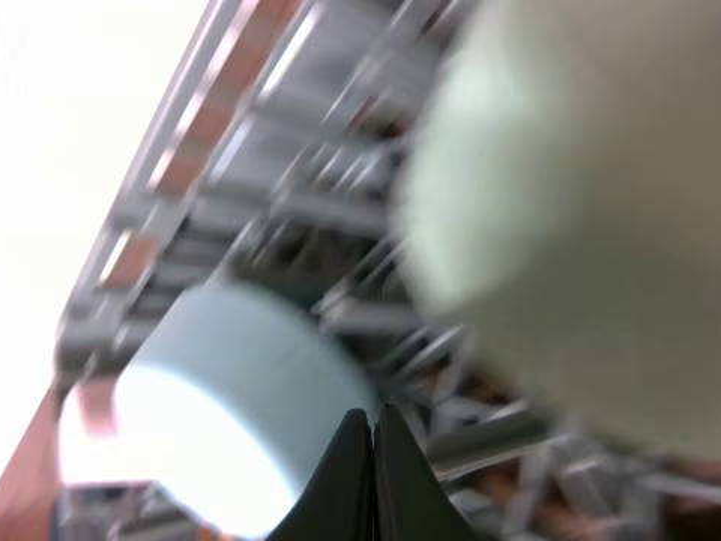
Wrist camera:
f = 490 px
i need the depth for the spot at pixel x=380, y=466
7.2 centimeters
What is the distance between the spot at pixel x=380, y=466 and the spot at pixel x=120, y=206, measured point to point?
27.7 centimeters
What's the camera's distance to the spot at pixel x=667, y=492?
14.7 centimeters
The spot at pixel x=32, y=242 — depth?
51.4 centimeters
